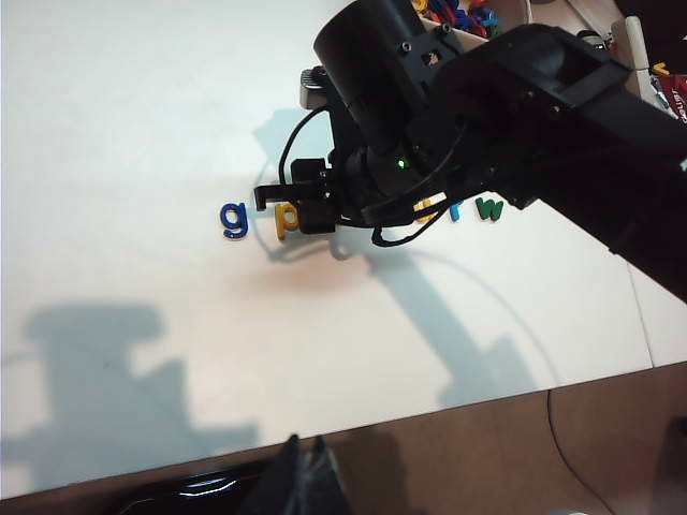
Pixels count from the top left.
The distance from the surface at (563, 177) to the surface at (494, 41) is 67 millimetres.
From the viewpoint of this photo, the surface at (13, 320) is 368 millimetres away.
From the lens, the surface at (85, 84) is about 426 millimetres away.
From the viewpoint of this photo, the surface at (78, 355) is 377 millimetres away.
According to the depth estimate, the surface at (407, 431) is 1254 millimetres from the camera.
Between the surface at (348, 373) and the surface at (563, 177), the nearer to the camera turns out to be the surface at (563, 177).
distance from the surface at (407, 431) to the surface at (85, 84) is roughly 1086 millimetres
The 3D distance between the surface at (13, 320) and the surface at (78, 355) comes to 54 millimetres.
